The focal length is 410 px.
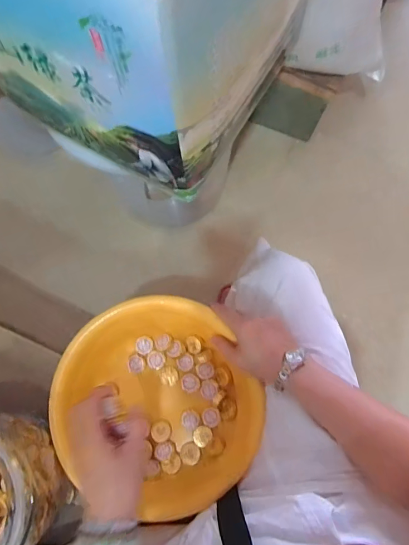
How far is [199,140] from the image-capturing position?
1.793 feet

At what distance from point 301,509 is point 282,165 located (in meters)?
0.955

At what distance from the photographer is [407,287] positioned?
111.7 centimetres

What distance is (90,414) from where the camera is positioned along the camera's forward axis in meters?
0.435

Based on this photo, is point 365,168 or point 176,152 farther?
point 365,168

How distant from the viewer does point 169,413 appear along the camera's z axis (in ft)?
2.047

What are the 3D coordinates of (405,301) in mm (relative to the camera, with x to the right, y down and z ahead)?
(547, 78, 1112)

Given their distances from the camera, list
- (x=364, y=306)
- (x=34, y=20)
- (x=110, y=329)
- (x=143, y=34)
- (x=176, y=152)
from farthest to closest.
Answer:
(x=364, y=306)
(x=110, y=329)
(x=176, y=152)
(x=34, y=20)
(x=143, y=34)

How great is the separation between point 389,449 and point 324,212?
84.4 cm

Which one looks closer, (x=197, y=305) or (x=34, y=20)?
(x=34, y=20)

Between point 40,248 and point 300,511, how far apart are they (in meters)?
1.006

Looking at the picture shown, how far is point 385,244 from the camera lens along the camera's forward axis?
1.151m

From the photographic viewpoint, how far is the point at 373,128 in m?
1.186

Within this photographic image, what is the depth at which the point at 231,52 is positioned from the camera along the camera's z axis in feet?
1.504

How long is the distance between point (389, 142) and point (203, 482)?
1060 mm

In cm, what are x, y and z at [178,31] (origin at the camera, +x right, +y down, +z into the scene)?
(-2.3, -21.1, 35.8)

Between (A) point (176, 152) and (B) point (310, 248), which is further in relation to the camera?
(B) point (310, 248)

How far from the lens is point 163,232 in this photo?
45.15 inches

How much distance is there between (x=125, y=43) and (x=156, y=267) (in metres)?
0.805

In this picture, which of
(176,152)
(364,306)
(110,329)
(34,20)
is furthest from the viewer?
(364,306)

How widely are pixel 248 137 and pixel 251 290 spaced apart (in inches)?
27.66

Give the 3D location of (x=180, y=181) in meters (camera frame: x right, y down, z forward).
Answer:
(-0.036, -0.136, 0.612)

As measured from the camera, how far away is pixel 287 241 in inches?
46.77
